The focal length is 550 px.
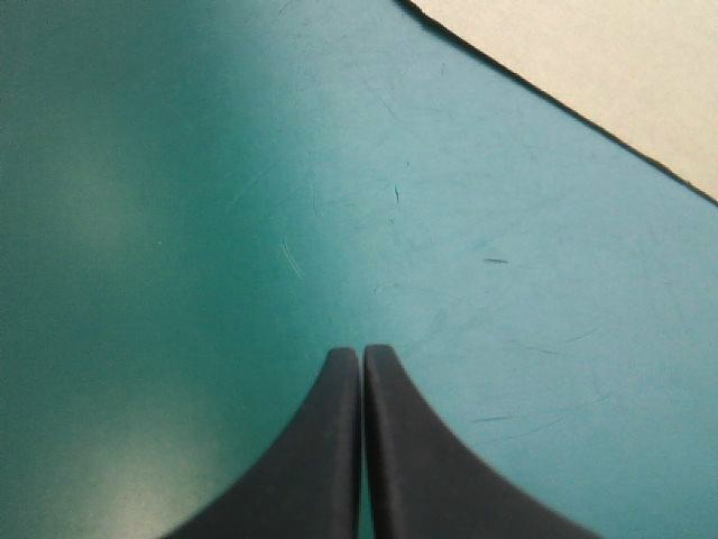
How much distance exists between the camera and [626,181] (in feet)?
0.792

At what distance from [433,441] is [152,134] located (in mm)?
225

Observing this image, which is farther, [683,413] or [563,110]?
[563,110]

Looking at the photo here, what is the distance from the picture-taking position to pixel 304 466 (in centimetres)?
7.4

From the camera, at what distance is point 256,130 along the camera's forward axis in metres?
0.259

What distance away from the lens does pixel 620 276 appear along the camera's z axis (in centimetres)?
22.8

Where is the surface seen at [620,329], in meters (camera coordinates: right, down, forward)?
(0.105, 0.035, 0.221)

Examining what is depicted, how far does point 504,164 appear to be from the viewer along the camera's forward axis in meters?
0.247

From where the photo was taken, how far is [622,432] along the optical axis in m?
0.209

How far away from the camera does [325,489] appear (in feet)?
0.223

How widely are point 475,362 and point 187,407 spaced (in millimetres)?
115

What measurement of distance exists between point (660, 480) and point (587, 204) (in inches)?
4.28

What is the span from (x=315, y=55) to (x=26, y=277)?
0.541 ft

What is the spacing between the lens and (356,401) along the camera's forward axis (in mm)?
94

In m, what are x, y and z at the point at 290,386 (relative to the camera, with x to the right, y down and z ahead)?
(-0.026, 0.058, 0.220)

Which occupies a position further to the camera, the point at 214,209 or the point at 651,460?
the point at 214,209

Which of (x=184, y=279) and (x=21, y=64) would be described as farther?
(x=21, y=64)

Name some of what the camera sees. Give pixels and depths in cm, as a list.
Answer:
- box (607, 66): 26.0 cm
